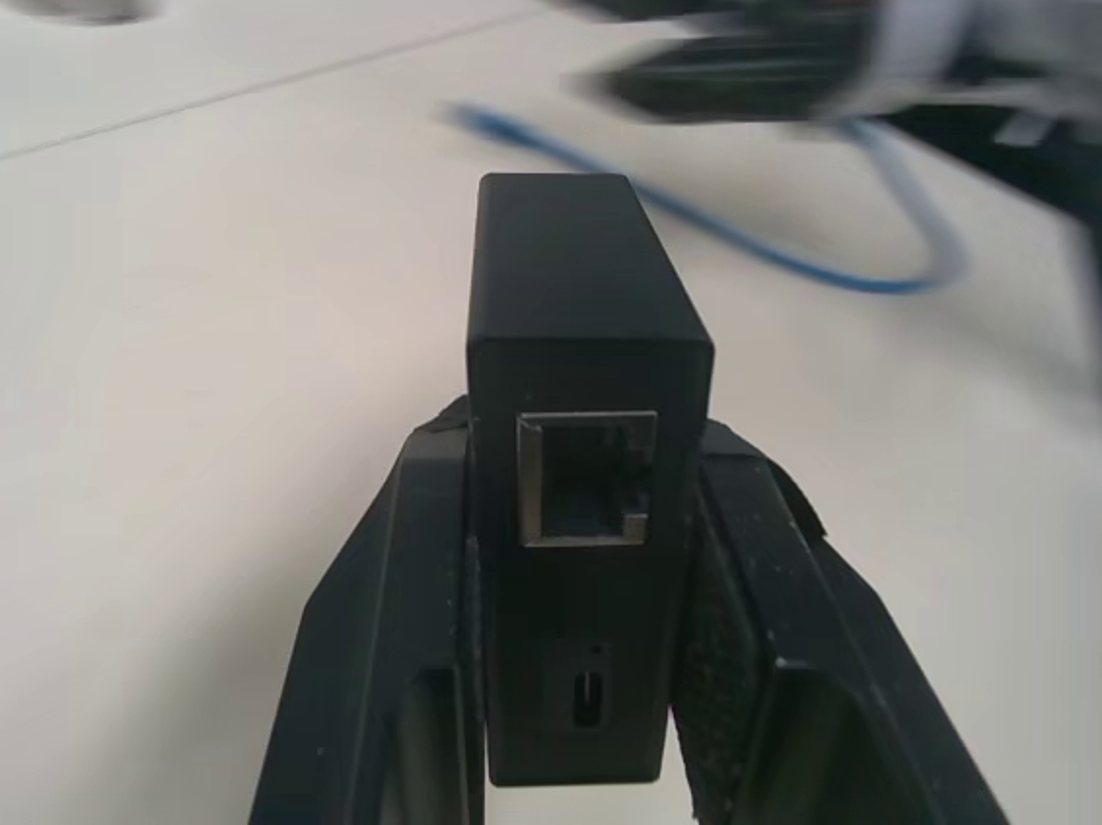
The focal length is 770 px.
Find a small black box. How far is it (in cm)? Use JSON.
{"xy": [588, 349], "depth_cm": 6.5}
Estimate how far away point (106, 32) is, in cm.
33.0
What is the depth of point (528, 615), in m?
0.07
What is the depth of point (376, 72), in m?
0.37
